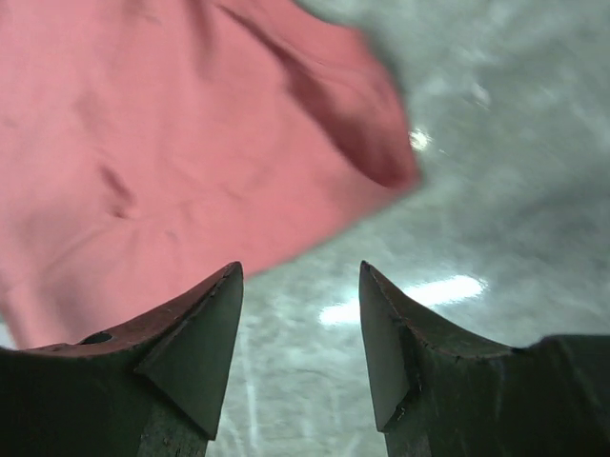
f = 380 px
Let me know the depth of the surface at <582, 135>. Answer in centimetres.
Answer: 14.5 centimetres.
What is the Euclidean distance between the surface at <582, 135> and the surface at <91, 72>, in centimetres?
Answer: 34.4 centimetres.
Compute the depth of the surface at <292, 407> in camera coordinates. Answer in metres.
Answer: 0.265 metres.
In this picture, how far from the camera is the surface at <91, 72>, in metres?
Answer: 0.307 metres.
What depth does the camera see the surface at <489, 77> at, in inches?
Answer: 6.2 inches.
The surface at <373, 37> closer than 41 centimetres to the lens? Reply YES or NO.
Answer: YES.
